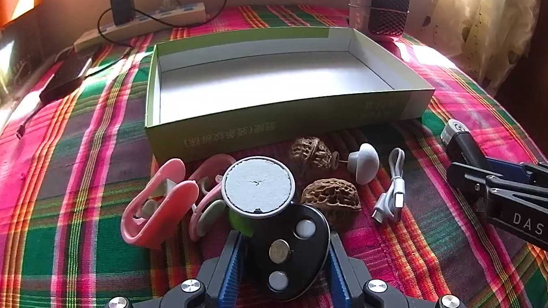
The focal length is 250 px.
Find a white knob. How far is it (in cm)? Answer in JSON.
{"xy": [364, 163], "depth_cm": 14.3}
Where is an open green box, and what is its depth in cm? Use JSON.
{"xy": [283, 126], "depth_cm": 16.6}
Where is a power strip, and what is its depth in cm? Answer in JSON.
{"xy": [140, 20], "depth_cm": 32.2}
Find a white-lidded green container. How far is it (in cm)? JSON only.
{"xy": [258, 185], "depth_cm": 11.4}
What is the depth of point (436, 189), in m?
0.162
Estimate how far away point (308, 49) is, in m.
0.278
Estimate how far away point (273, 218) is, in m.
0.110
